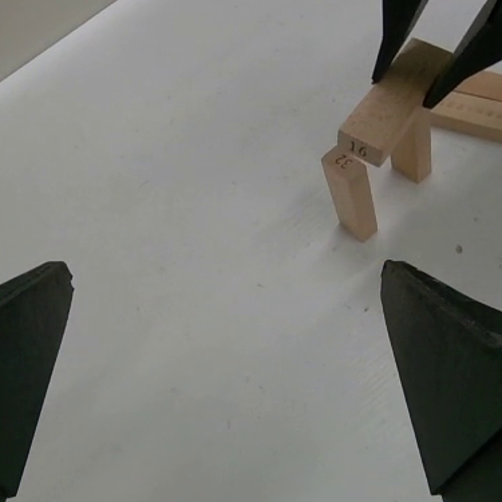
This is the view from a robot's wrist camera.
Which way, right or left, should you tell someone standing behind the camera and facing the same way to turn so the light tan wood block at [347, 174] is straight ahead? right
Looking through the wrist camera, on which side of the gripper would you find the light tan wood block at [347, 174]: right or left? right
